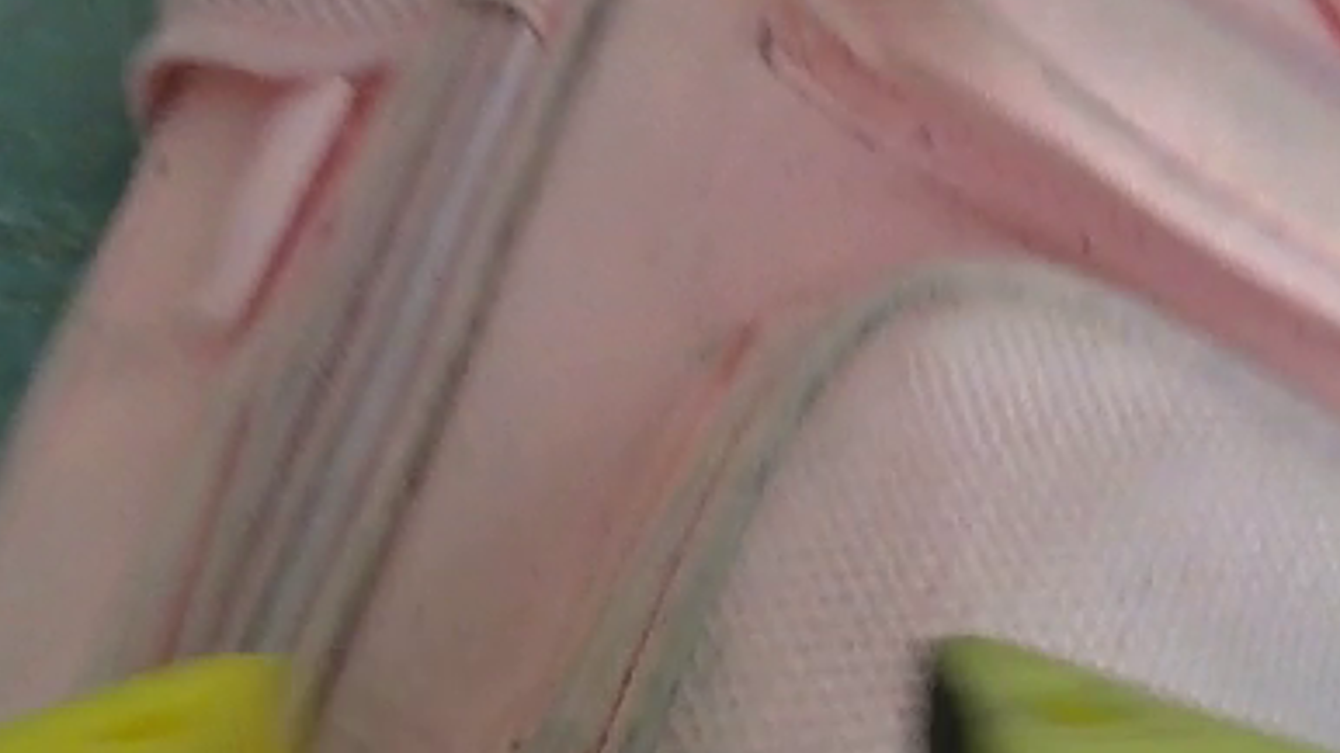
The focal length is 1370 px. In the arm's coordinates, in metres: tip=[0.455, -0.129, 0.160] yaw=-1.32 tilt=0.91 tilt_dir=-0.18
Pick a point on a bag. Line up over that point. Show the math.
Bag: pixel (1018, 71)
Going straight down, the gripper lands at: (451, 715)
Gap right in the picture ≈ 0.054 m
Gap up in the picture ≈ 0.063 m
Picture right, in the arm's axes = (cos(yaw), sin(yaw)) = (cos(-1.32), sin(-1.32)) = (0.248, -0.969)
Picture up, in the arm's axes = (-sin(yaw), cos(yaw)) = (0.969, 0.248)
Move = gap right × picture right + gap up × picture up = 0.054 × (0.248, -0.969) + 0.063 × (0.969, 0.248) = (0.074, -0.037) m
New position = tip + move = (0.455, -0.129) + (0.074, -0.037) = (0.529, -0.166) m
Distance to move = √(0.074² + (-0.037)²) = 0.083 m
Already lined up (within 0.02 m)? 0.083 ≥ 0.02, so no
